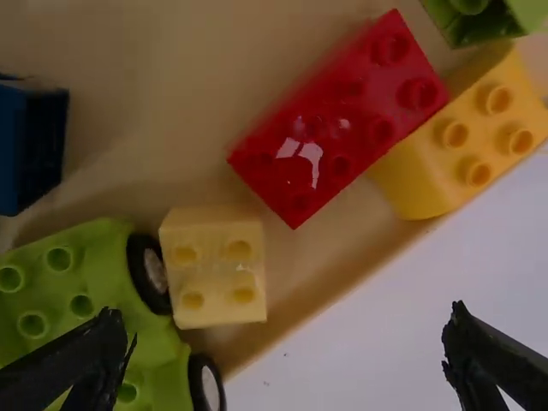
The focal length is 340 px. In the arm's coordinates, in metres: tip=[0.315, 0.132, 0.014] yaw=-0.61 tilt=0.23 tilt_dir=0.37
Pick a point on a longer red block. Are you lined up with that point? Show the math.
Longer red block: pixel (338, 120)
Spot straight below the gripper: (269, 266)
Error right in the picture ≈ 0.020 m
Error up in the picture ≈ 0.058 m
Picture right, in the arm's axes = (cos(yaw), sin(yaw)) = (cos(-0.61), sin(-0.61)) = (0.820, -0.573)
Picture up, in the arm's axes = (-sin(yaw), cos(yaw)) = (0.573, 0.820)
Move = error right · picture right + error up · picture up = 0.020 · (0.820, -0.573) + 0.058 · (0.573, 0.820) = (0.050, 0.036) m
Target = tip + move = (0.315, 0.132) + (0.050, 0.036) = (0.365, 0.168) m
Distance to move = √(0.050² + 0.036²) = 0.062 m
Lined up (within 0.02 m)? 0.062 ≥ 0.02, so no
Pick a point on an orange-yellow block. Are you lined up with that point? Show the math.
Orange-yellow block: pixel (467, 138)
Spot straight below the gripper: (269, 266)
Error right in the picture ≈ 0.060 m
Error up in the picture ≈ 0.052 m
Picture right, in the arm's axes = (cos(yaw), sin(yaw)) = (cos(-0.61), sin(-0.61)) = (0.820, -0.573)
Picture up, in the arm's axes = (-sin(yaw), cos(yaw)) = (0.573, 0.820)
Move = error right · picture right + error up · picture up = 0.060 · (0.820, -0.573) + 0.052 · (0.573, 0.820) = (0.079, 0.008) m
Target = tip + move = (0.315, 0.132) + (0.079, 0.008) = (0.394, 0.140) m
Distance to move = √(0.079² + 0.008²) = 0.079 m
Lined up (within 0.02 m)? 0.079 ≥ 0.02, so no
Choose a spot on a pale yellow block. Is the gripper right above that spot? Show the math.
Pale yellow block: pixel (214, 267)
Spot straight below the gripper: (269, 266)
Error right in the picture ≈ -0.020 m
Error up in the picture ≈ 0.011 m
Picture right, in the arm's axes = (cos(yaw), sin(yaw)) = (cos(-0.61), sin(-0.61)) = (0.820, -0.573)
Picture up, in the arm's axes = (-sin(yaw), cos(yaw)) = (0.573, 0.820)
Move = error right · picture right + error up · picture up = -0.020 · (0.820, -0.573) + 0.011 · (0.573, 0.820) = (-0.010, 0.020) m
Target = tip + move = (0.315, 0.132) + (-0.010, 0.020) = (0.305, 0.152) m
Distance to move = √((-0.010)² + 0.020²) = 0.022 m
Lined up (within 0.02 m)? 0.022 ≥ 0.02, so no
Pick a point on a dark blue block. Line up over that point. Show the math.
Dark blue block: pixel (33, 141)
Spot straight below the gripper: (269, 266)
Error right in the picture ≈ -0.066 m
Error up in the picture ≈ 0.053 m
Picture right, in the arm's axes = (cos(yaw), sin(yaw)) = (cos(-0.61), sin(-0.61)) = (0.820, -0.573)
Picture up, in the arm's axes = (-sin(yaw), cos(yaw)) = (0.573, 0.820)
Move = error right · picture right + error up · picture up = -0.066 · (0.820, -0.573) + 0.053 · (0.573, 0.820) = (-0.024, 0.081) m
Target = tip + move = (0.315, 0.132) + (-0.024, 0.081) = (0.291, 0.213) m
Distance to move = √((-0.024)² + 0.081²) = 0.084 m
Already lined up (within 0.02 m)? 0.084 ≥ 0.02, so no
